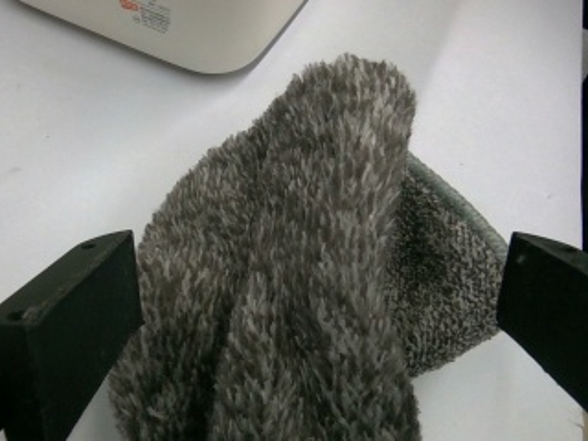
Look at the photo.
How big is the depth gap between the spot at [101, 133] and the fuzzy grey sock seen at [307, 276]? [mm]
Seen from the camera, the spot at [101, 133] lies further off than the fuzzy grey sock seen at [307, 276] by about 98 millimeters.

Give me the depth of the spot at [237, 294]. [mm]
The spot at [237, 294] is at a depth of 113 millimeters.

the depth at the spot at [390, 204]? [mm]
In this image, the depth of the spot at [390, 204] is roughly 98 millimeters.

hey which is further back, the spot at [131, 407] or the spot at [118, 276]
Comparing the spot at [131, 407] with the spot at [118, 276], the object at greater depth is the spot at [131, 407].

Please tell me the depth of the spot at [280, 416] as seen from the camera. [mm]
From the lens, the spot at [280, 416] is about 81 millimeters away.

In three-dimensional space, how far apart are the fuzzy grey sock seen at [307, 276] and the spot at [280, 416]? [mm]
Measured point to point, the fuzzy grey sock seen at [307, 276] and the spot at [280, 416] are 29 millimeters apart.

